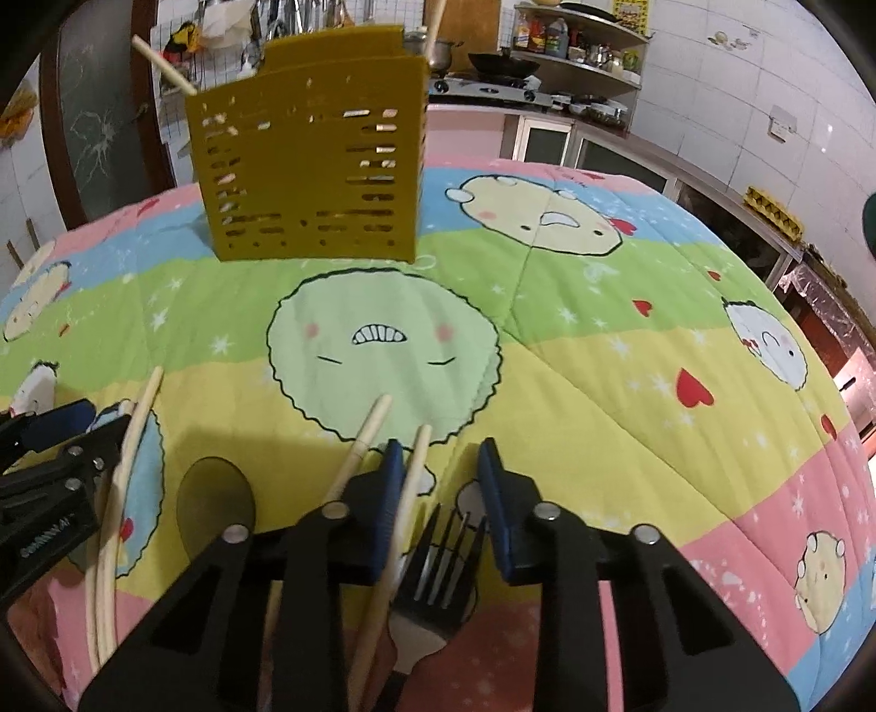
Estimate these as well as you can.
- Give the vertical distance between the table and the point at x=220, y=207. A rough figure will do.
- 4 centimeters.
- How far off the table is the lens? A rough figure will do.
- 12 centimeters.
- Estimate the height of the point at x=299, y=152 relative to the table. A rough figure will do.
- 7 centimeters.
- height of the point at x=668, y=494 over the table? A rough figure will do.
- 0 centimeters.
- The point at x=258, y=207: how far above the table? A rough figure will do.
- 3 centimeters.
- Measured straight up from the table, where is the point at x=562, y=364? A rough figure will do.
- 0 centimeters.
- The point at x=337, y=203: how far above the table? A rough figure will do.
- 3 centimeters.
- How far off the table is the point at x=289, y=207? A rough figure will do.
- 3 centimeters.
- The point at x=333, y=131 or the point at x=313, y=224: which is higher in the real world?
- The point at x=333, y=131.
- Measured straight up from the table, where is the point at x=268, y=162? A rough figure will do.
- 6 centimeters.
